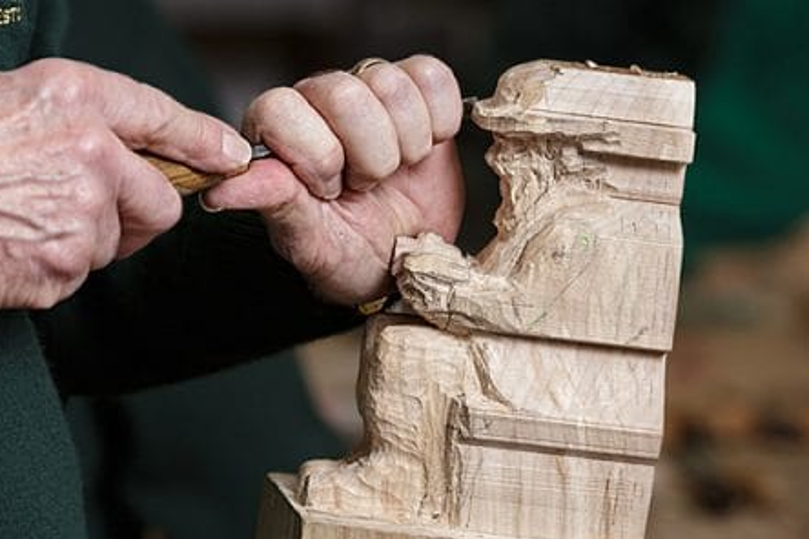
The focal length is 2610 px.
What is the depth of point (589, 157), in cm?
111.1
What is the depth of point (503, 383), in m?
1.11
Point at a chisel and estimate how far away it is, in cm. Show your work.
Pixel: (208, 181)
Edge pixels: (168, 177), (474, 101)
Span in pixels = √((474 − 168)² + (177 − 101)²) = 315 px
Actual span ≈ 13.0 cm
Distance = focal length × actual span ÷ span in pixels = 2610 × 13.0 ÷ 315 = 107.7 cm
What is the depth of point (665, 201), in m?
1.11
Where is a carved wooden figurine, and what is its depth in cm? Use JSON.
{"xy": [514, 383], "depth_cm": 111.4}
